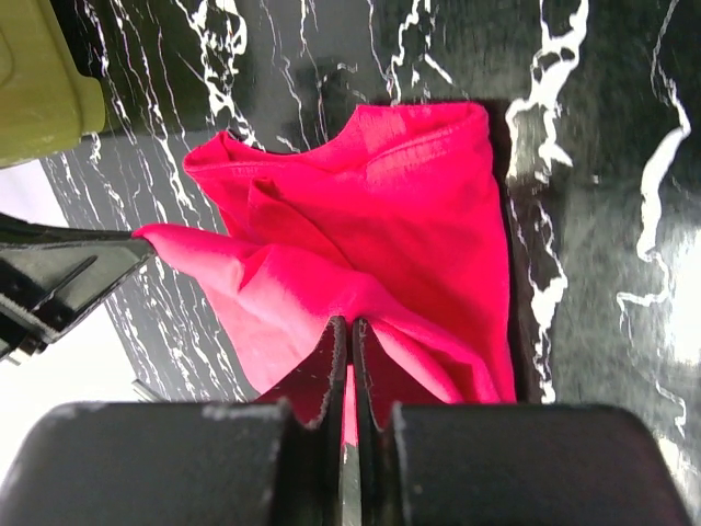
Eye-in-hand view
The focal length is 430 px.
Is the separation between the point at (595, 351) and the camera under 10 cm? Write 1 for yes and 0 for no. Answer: 0
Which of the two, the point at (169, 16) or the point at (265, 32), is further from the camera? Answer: point at (169, 16)
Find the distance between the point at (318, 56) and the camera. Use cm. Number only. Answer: 22.6
